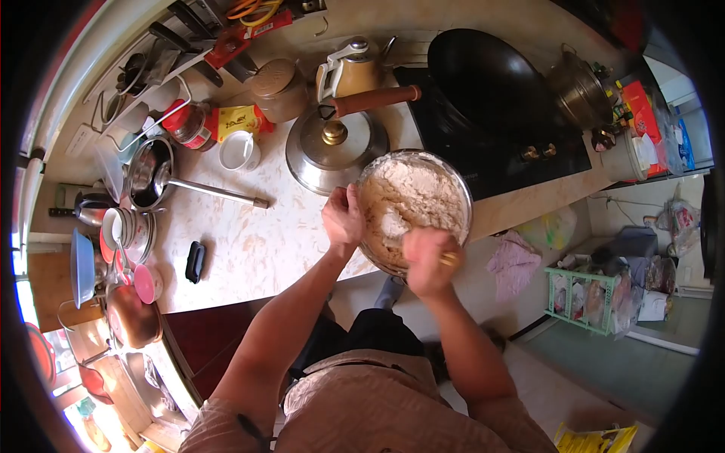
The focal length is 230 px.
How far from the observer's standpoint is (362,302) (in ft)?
3.974

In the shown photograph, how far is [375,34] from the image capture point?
0.428m

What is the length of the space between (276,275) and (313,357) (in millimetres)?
214

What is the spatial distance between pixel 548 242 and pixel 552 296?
0.344 meters

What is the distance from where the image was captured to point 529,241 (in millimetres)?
1068

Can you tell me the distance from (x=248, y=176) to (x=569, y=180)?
2.973ft

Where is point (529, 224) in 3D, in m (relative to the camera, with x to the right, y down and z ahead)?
(0.877, -0.012, 1.034)

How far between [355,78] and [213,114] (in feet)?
1.284

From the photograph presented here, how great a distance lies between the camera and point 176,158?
0.515 m

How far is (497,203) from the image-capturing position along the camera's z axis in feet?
1.742

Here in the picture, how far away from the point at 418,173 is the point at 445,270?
235mm

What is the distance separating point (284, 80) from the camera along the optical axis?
37.9 centimetres

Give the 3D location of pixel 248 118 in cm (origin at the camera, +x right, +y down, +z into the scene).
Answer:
(-30.5, -27.8, 49.5)

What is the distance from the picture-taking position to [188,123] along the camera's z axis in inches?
16.07

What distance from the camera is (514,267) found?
3.564ft

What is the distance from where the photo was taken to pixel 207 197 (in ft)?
1.672

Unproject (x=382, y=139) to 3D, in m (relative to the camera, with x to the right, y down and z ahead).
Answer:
(0.036, -0.199, 0.507)
